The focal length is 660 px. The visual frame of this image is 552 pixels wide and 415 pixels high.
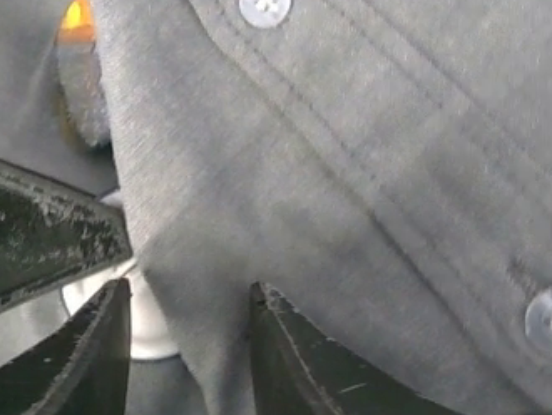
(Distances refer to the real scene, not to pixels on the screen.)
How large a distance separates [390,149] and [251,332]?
0.05m

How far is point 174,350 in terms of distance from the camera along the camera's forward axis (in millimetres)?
153

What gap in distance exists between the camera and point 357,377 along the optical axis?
91 millimetres

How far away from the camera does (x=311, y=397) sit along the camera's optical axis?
0.273 feet

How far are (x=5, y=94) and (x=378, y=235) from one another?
0.13 m

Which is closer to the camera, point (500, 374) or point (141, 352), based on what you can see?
point (500, 374)

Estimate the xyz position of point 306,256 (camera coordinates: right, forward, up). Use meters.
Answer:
(0.006, 0.142, -0.011)

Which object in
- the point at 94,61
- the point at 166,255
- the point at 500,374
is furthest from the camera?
the point at 94,61

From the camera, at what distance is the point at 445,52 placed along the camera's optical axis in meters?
0.13

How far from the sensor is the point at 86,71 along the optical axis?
6.70 inches

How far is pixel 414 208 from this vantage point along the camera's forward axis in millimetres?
131

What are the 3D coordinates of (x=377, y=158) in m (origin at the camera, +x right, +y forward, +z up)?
(0.020, 0.135, 0.010)

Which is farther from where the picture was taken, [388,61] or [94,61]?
[94,61]

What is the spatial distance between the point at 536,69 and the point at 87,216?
0.10 m

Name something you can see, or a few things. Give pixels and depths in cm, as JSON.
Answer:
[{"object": "garment", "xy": [204, 233], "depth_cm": 14.7}]

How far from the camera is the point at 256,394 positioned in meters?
0.13

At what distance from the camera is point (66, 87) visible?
0.18 metres

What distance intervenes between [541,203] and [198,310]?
73 mm
